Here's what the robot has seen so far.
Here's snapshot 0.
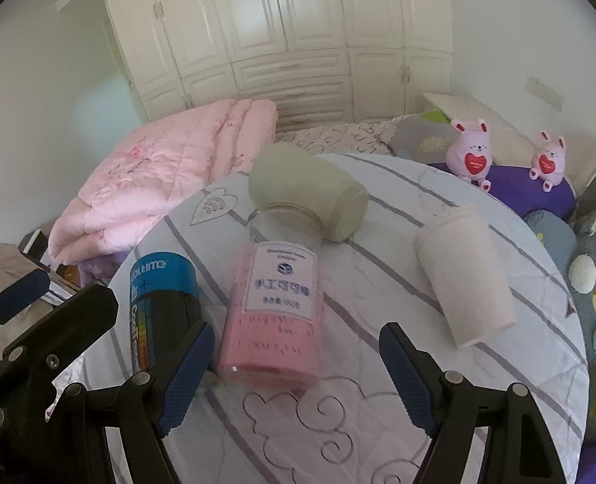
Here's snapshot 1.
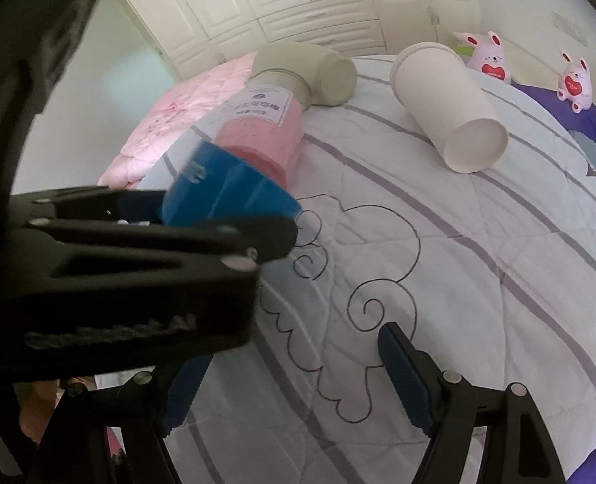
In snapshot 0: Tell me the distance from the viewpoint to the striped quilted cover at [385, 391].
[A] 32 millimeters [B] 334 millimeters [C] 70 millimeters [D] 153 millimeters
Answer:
[D]
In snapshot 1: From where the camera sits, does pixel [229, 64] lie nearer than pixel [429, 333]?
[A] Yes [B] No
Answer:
[B]
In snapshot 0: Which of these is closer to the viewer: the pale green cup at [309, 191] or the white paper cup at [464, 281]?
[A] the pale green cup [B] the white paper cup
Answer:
[B]
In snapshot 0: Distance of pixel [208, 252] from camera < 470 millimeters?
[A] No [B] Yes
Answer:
[B]
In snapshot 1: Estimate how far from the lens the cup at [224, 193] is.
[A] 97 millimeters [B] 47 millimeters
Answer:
[A]
